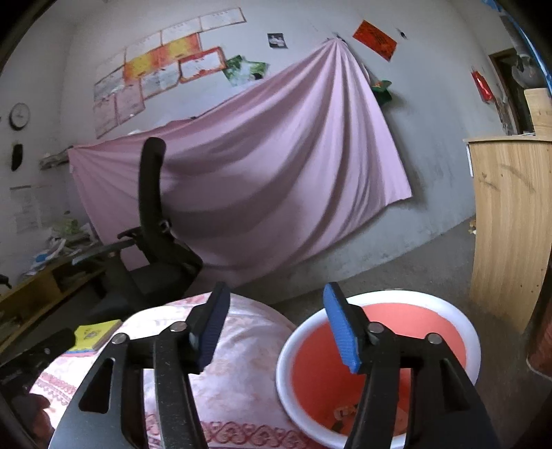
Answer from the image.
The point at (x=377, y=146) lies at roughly 107.4cm from the camera.
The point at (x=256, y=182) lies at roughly 104.4cm from the camera.
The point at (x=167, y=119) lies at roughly 97.7cm from the camera.
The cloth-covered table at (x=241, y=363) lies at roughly 23.3cm from the camera.
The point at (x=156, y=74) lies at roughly 89.8cm from the camera.
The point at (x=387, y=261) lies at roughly 127.9cm from the camera.
